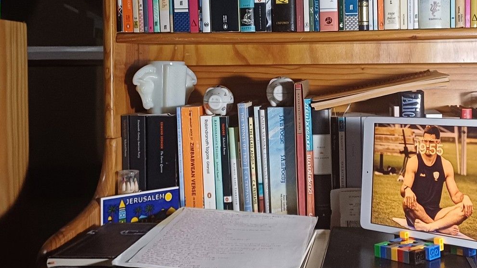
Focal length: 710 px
Operator: Please report the distance between the lens and the handwritten page. Answer in a sentence.
Robot: The handwritten page sits 1.07 m from the camera.
Operator: Need to know the nearer one: the spot at x=222, y=32 or the black notebook at x=98, y=245. Answer in a sentence.
Robot: Of the spot at x=222, y=32 and the black notebook at x=98, y=245, nearest the camera position is the black notebook at x=98, y=245.
Operator: In the actual world, the wooden shelf edge at x=444, y=35 is how far from the black notebook at x=98, y=245? Answer in a sentence.
Robot: A string stretched from the wooden shelf edge at x=444, y=35 to the black notebook at x=98, y=245 would measure 0.64 m.
Operator: Compute the depth of the wooden shelf edge at x=444, y=35 in camera coordinates. Answer in a sentence.
Robot: The estimated depth of the wooden shelf edge at x=444, y=35 from the camera is 1.19 m.
Operator: Estimate the distance from the camera to the spot at x=180, y=195. Answer in a sentence.
Robot: From where the picture was taken, the spot at x=180, y=195 is about 1.26 m away.
Operator: What depth would a depth sensor at the camera report for the spot at x=313, y=17? Answer in a sentence.
Robot: The range from the camera to the spot at x=313, y=17 is 1.23 m.
Operator: Would you say the spot at x=204, y=1 lies more than 0.9 m from where the camera is?
Robot: Yes.
Operator: Could you tell me how far apart the handwritten page at x=223, y=242 and the spot at x=180, y=195 really are? Answer in a sentence.
Robot: A straight line from the handwritten page at x=223, y=242 to the spot at x=180, y=195 would be 0.22 m long.
